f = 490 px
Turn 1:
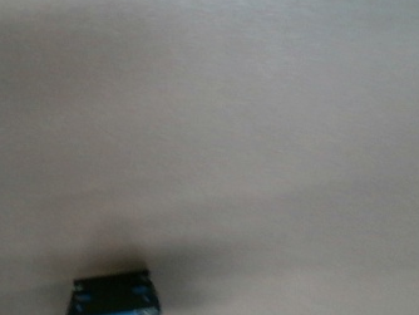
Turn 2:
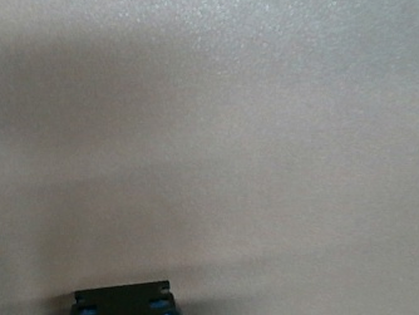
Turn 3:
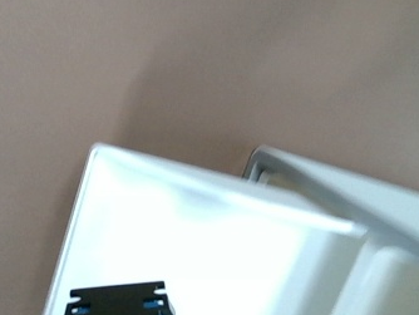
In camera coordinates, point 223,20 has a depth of 36 cm.
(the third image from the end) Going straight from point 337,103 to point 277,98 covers 2 cm.
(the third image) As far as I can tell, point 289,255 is 35 cm from the camera.
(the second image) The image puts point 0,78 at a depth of 13 cm.
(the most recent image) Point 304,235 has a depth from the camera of 35 cm.
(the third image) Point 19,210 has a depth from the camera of 35 cm.
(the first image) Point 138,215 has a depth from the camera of 19 cm.
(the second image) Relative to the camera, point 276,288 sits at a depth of 16 cm.
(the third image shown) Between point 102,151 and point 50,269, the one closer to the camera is point 102,151.
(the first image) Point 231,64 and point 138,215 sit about 7 cm from each other.
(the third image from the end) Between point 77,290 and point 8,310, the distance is 3 cm.
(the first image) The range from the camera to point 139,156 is 18 cm.
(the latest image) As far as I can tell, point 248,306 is 35 cm from the camera.
